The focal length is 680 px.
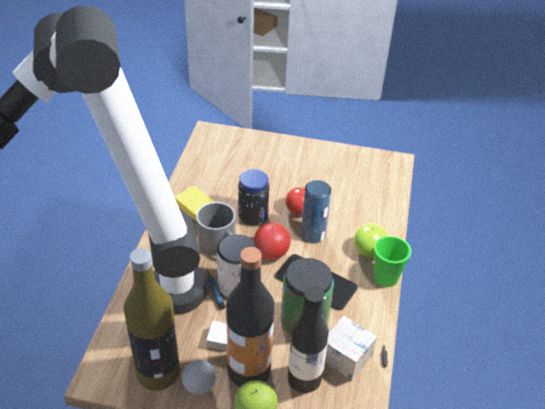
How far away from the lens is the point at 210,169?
1571 millimetres

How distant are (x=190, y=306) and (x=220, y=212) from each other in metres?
0.223

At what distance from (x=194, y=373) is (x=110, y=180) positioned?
1544 millimetres

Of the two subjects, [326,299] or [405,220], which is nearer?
[326,299]

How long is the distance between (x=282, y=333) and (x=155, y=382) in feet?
0.816

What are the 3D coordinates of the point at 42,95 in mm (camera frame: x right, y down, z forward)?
(-337, -159, 995)

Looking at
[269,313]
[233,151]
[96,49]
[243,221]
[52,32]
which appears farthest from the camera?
[233,151]

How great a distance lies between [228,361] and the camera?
3.772 feet

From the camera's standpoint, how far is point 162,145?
8.862ft

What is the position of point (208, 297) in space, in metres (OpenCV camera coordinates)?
(-0.123, 0.178, 1.305)

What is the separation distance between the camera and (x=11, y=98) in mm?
991

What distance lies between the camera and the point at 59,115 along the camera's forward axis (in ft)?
9.251

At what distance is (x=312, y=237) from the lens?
1.401 metres

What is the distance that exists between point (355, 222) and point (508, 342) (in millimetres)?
900

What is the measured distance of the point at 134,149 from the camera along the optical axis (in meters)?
1.015

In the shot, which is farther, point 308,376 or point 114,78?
point 308,376

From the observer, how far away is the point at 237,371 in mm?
1141
